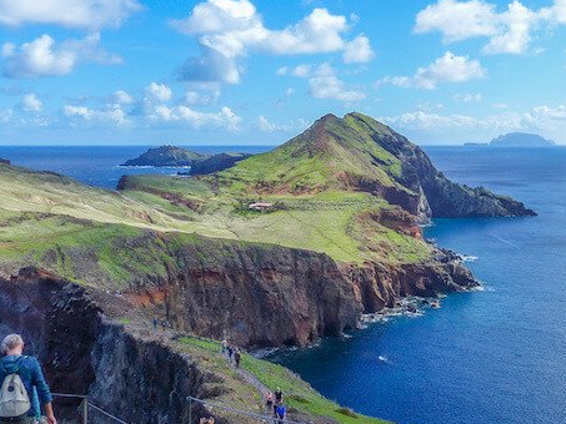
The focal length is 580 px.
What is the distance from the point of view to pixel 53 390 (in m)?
53.3

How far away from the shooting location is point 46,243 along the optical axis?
272 feet

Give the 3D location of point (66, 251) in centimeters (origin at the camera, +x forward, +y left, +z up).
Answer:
(8199, 2923, -518)

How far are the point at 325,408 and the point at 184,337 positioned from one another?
13.1 meters

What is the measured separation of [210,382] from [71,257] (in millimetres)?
50136

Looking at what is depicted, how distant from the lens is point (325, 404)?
50302mm

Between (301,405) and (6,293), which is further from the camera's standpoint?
(6,293)

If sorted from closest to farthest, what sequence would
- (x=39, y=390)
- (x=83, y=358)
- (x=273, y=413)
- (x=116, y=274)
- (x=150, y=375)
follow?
(x=39, y=390), (x=273, y=413), (x=150, y=375), (x=83, y=358), (x=116, y=274)

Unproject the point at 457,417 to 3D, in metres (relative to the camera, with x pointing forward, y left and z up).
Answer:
(64.91, -19.74, -22.94)

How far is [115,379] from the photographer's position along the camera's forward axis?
4687 cm

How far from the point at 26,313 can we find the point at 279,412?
35.1 meters

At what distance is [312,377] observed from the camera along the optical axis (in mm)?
81656

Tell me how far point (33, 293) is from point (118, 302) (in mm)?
8250

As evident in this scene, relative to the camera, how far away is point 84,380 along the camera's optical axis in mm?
51668

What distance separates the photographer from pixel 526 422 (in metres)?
63.1

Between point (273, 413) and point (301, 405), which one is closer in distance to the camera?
point (273, 413)

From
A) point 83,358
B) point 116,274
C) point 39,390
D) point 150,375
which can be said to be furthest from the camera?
point 116,274

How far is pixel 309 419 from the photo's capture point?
3917 cm

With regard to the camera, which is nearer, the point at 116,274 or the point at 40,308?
the point at 40,308

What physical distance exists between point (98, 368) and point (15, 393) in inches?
1536

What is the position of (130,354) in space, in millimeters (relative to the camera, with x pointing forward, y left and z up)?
(46474, 11584, -10923)

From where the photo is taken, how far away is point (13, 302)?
58883mm

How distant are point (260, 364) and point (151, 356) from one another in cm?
1621
